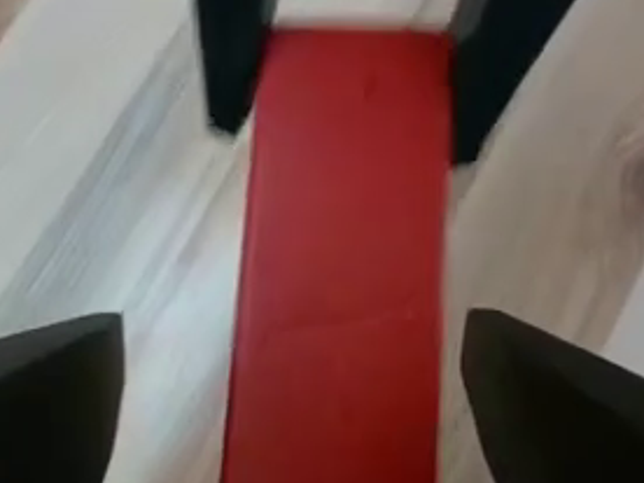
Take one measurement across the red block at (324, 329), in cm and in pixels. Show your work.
True size ≈ 2.4 cm
Opposite edges: (237, 326), (440, 335)
Size in the image = sqrt((440 - 237)^2 + (335 - 326)^2) = 203 px
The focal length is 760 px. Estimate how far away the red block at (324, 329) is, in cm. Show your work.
Distance = focal length * true size / size in the image = 760 * 2.4 / 203 = 9.0 cm
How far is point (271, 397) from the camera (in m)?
0.09
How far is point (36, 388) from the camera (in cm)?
7.8
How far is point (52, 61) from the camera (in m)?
0.21
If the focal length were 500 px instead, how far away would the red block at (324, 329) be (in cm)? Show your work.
Distance = focal length * true size / size in the image = 500 * 2.4 / 203 = 5.9 cm
